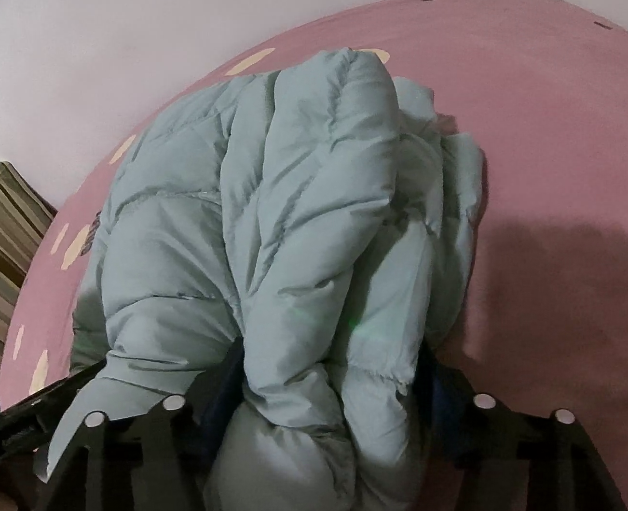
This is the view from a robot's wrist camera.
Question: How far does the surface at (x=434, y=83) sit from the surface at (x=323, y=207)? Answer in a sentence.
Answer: Measured in 3D, the distance from the surface at (x=323, y=207) to the surface at (x=434, y=83) is 200 mm.

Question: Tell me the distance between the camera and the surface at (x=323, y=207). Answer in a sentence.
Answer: Seen from the camera, the surface at (x=323, y=207) lies at a depth of 88 mm.

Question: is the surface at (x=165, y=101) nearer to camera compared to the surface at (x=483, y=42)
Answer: No.

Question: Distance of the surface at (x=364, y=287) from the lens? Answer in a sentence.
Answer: The surface at (x=364, y=287) lies at roughly 94 mm from the camera.

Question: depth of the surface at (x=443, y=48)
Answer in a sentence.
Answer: Along the camera's viewing axis, the surface at (x=443, y=48) is 240 mm out.

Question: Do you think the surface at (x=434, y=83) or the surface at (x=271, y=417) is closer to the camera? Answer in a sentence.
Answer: In the comparison between the surface at (x=434, y=83) and the surface at (x=271, y=417), the closer to the camera is the surface at (x=271, y=417).

